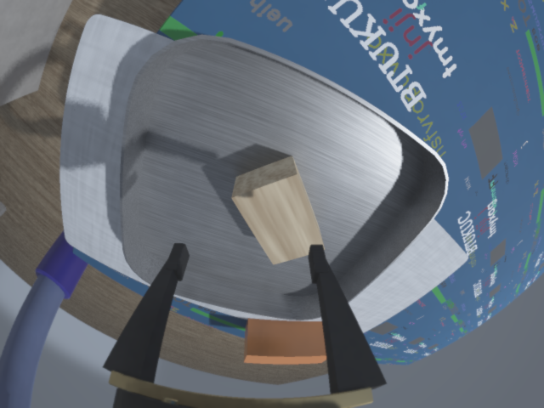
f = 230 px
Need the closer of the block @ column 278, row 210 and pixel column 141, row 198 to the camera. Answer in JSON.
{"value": "block @ column 278, row 210"}
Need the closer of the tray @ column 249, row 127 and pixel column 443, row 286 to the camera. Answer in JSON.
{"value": "tray @ column 249, row 127"}
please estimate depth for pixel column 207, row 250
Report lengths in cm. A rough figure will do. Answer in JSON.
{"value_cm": 22}
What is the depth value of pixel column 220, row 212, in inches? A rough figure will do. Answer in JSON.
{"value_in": 7}
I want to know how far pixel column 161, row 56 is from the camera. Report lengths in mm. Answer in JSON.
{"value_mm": 94}
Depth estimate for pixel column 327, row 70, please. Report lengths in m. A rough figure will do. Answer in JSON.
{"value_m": 0.13}
